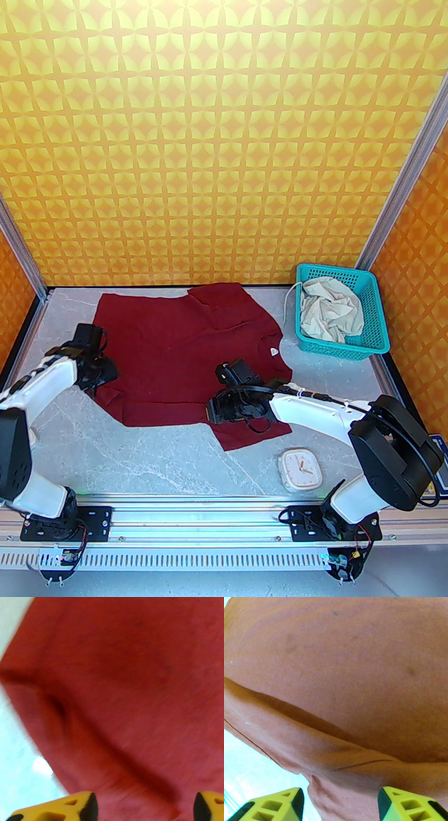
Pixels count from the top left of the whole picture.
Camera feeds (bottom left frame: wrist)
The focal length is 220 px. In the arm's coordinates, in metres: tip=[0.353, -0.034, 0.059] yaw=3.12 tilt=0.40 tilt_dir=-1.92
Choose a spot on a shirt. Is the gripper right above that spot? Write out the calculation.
Shirt: pixel (176, 644)
Going straight down, the gripper lands at: (118, 749)
Offset right in the picture ≈ 0.039 m
Offset up in the picture ≈ 0.070 m
Picture right, in the arm's axes = (cos(yaw), sin(yaw)) = (cos(3.12), sin(3.12)) = (-1.000, 0.022)
Picture up, in the arm's axes = (-sin(yaw), cos(yaw)) = (-0.022, -1.000)
Move = offset right × picture right + offset up × picture up = 0.039 × (-1.000, 0.022) + 0.070 × (-0.022, -1.000) = (-0.041, -0.069) m
Goal = tip + move = (0.353, -0.034) + (-0.041, -0.069) = (0.312, -0.103) m
Length of the move = √((-0.041)² + (-0.069)²) = 0.080 m
Lined up (within 0.02 m)? 0.080 ≥ 0.02, so no
